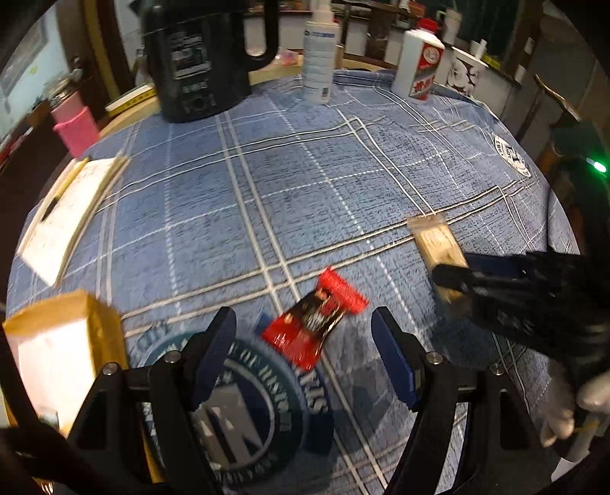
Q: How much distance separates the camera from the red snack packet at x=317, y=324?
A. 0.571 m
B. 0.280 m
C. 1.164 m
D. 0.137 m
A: D
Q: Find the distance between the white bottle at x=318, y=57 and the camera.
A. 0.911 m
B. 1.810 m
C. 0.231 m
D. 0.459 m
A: C
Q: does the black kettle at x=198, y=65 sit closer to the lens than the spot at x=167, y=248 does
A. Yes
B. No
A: B
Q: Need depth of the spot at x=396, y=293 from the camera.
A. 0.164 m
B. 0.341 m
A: A
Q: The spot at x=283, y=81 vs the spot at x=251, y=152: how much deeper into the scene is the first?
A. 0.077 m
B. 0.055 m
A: A
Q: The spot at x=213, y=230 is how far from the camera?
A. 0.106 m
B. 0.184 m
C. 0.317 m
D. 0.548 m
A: B
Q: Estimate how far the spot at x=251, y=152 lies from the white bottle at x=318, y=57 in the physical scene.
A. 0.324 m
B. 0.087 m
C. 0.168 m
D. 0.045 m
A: C
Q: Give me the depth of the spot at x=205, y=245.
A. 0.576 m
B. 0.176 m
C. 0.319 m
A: B
